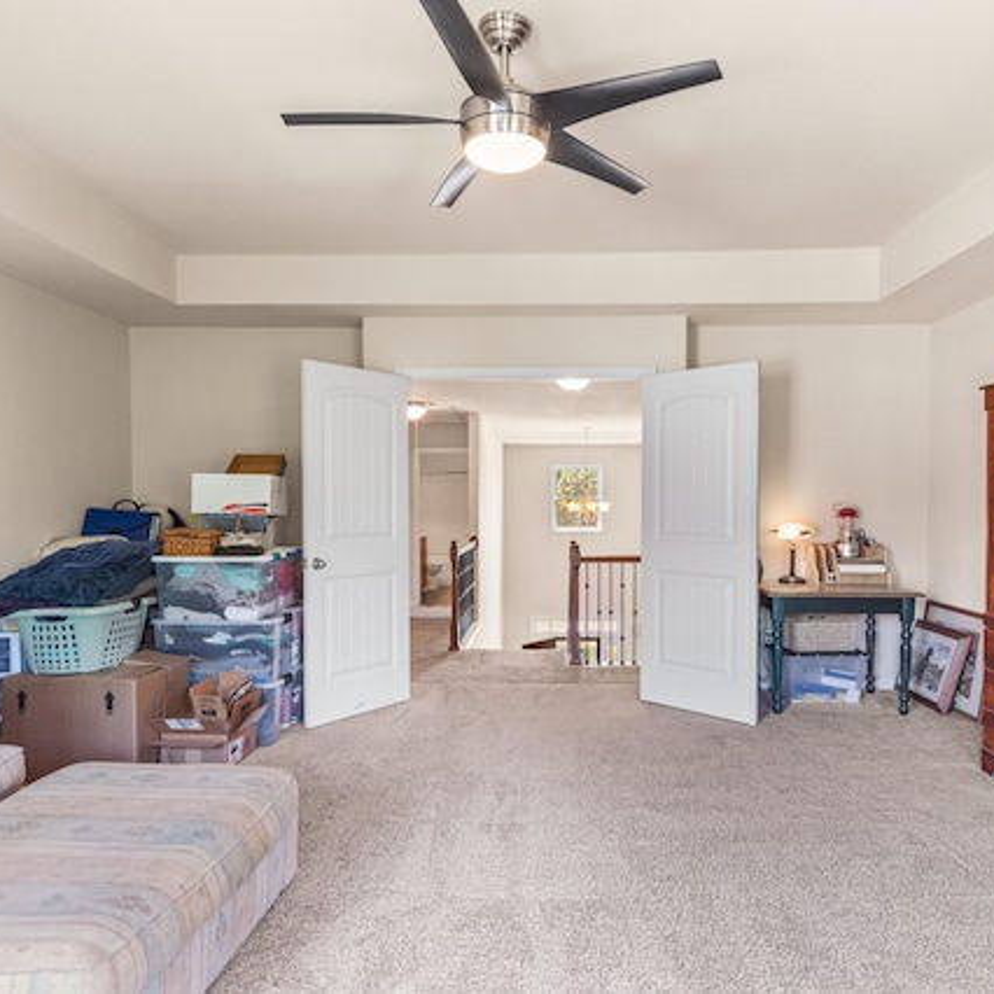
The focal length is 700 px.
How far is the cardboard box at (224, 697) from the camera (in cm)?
332.3
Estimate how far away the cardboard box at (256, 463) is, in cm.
433.0
